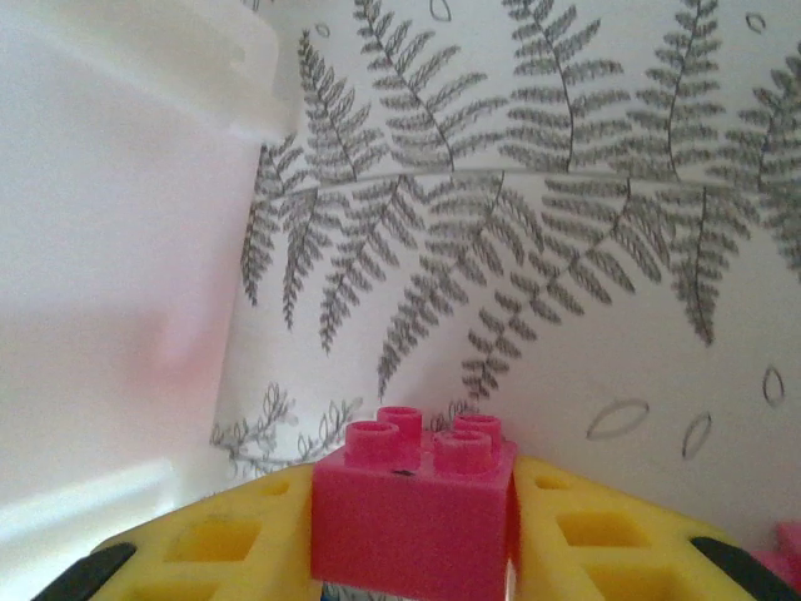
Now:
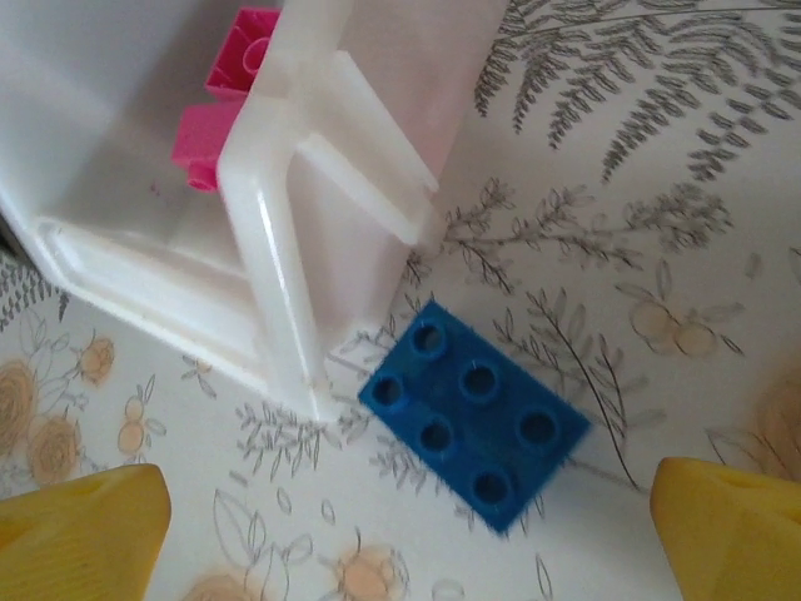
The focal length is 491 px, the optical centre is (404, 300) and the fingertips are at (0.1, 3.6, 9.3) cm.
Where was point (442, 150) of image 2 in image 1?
[208, 368]
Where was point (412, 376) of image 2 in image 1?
out of view
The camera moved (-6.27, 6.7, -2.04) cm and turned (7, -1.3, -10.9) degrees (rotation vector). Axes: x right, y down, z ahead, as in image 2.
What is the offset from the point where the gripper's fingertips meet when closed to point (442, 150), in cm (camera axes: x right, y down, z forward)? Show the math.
Match in image 1: (208, 368)
Lens distortion: small
Corrected for the turn = (208, 368) rotated by (-7, 1.3, 10.9) degrees = (202, 391)
Shift in y = 391 - 150 = 241 px
Pixels from centre = 391 - 300 = 91 px
Depth = (focal length * move down - pixels from centre * move ahead) / shift = (491 * 6.7 - 91 * (-2.04)) / 241 = (3289.7 - (-185.64)) / 241 = 3475.34 / 241 = 14.4 cm
Right of the camera = (x - centre x) * depth / focal length = (442 - 404) * 14.4 / 491 = 1.1 cm
Down from the camera = (y - centre y) * depth / focal length = (150 - 300) * 14.4 / 491 = -4.4 cm
From the fingertips = (right, down, depth) - fingertips = (1.1, -4.4, 14.4) - (0.1, 3.6, 9.3) = (1.0, -8.0, 5.1) cm
If I closed now, would that point be between the fingertips? no
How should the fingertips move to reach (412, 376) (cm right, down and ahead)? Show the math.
Match in image 1: out of view, so can't triangulate
Estimated depth ~ 11.9 cm
Right of the camera = (x - centre x) * depth / focal length = (412 - 404) * 11.9 / 491 = 0.2 cm
Down from the camera = (y - centre y) * depth / focal length = (376 - 300) * 11.9 / 491 = 1.8 cm
From the fingertips = (right, down, depth) - fingertips = (0.2, 1.8, 11.9) - (0.1, 3.6, 9.3) = (0.1, -1.8, 2.6) cm
If I closed now, would that point be between the fingertips? no
